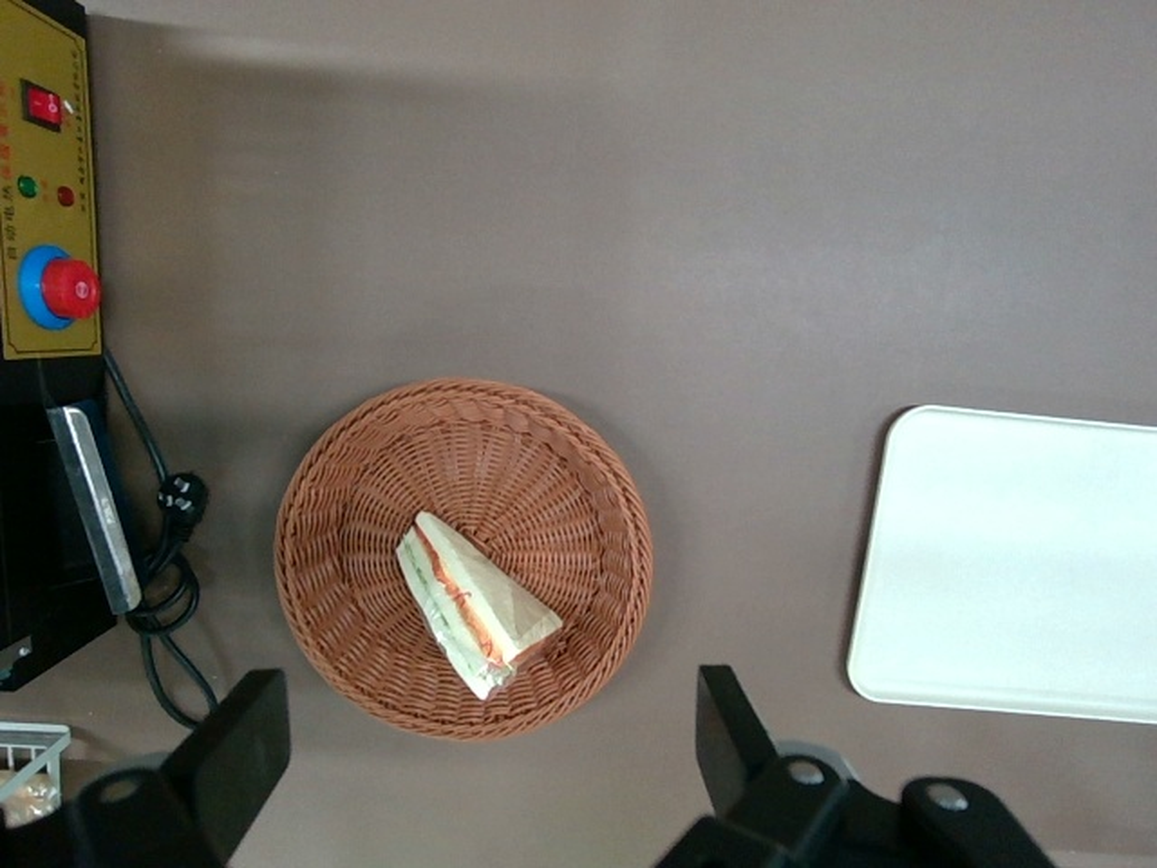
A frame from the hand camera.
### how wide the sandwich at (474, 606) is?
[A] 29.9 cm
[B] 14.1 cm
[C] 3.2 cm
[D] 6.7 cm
D

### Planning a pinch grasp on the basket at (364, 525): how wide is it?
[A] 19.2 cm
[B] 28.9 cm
B

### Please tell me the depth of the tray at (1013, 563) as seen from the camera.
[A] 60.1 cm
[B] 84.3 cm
A

